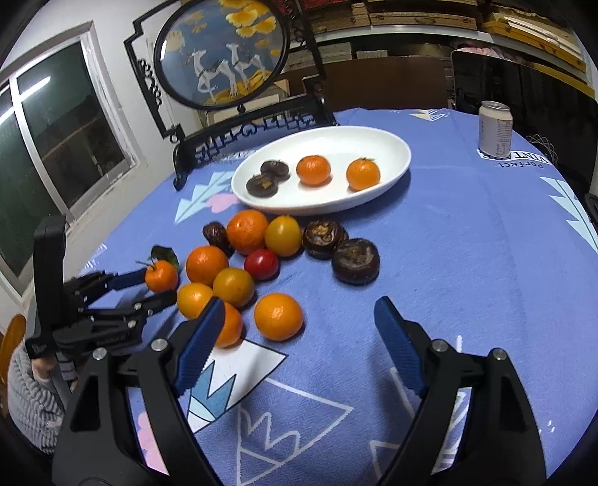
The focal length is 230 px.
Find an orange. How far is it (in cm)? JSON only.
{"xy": [279, 316], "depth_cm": 15.1}
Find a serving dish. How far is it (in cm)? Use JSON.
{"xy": [392, 150], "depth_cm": 30.2}
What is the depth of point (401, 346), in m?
0.08
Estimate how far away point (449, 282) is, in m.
0.16
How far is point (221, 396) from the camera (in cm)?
13.7
